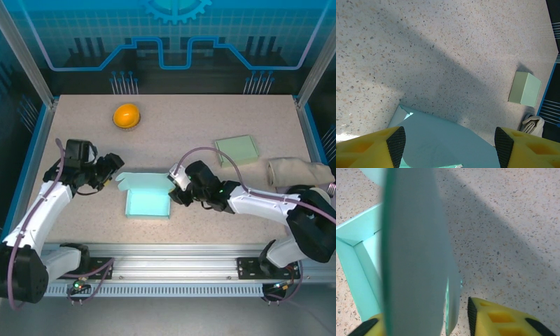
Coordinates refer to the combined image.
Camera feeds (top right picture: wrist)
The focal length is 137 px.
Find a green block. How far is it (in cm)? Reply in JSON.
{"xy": [524, 89], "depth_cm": 42.9}
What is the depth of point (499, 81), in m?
0.398
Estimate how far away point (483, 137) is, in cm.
40.4
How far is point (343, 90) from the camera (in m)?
0.166
